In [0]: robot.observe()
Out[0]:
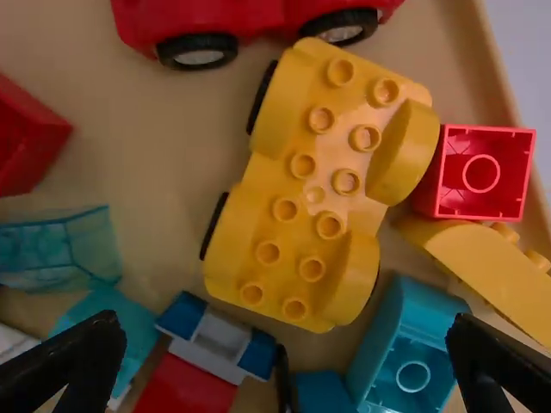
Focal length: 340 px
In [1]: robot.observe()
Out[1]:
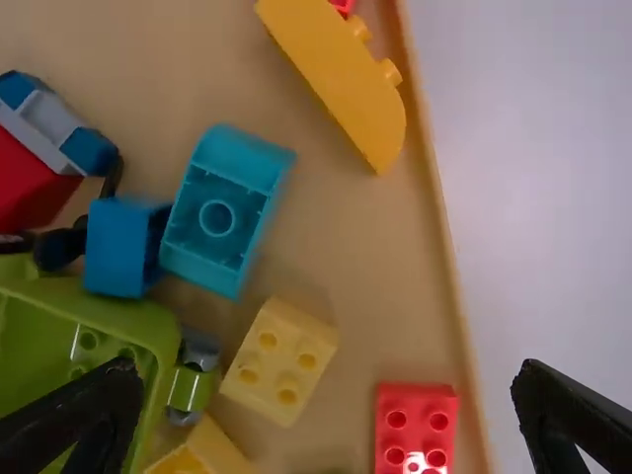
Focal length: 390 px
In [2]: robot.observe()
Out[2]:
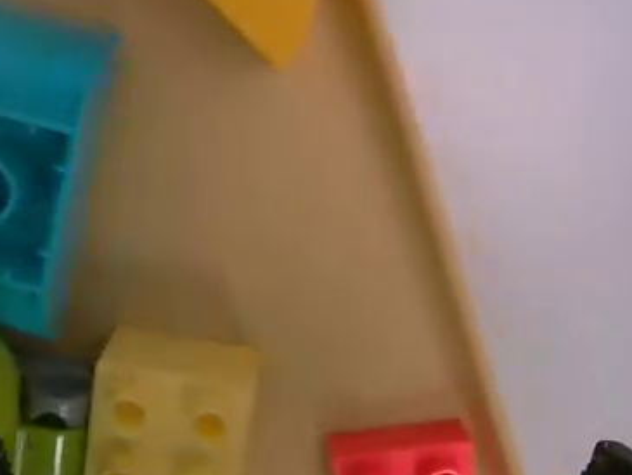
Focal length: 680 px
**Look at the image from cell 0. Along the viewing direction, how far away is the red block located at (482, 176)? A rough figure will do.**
5 in.

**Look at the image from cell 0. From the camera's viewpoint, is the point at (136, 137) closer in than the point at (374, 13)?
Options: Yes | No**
No

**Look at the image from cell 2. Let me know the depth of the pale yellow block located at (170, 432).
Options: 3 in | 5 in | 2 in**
5 in

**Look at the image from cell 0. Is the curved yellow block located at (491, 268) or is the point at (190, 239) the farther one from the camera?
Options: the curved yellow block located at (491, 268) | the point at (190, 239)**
the point at (190, 239)

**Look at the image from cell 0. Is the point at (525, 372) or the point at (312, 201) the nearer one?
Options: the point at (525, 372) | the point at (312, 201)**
the point at (525, 372)

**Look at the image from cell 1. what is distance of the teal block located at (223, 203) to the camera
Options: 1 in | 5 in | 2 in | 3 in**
5 in

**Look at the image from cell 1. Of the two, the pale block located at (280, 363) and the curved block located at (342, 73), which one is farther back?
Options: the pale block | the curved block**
the pale block

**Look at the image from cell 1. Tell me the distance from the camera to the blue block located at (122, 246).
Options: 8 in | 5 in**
5 in

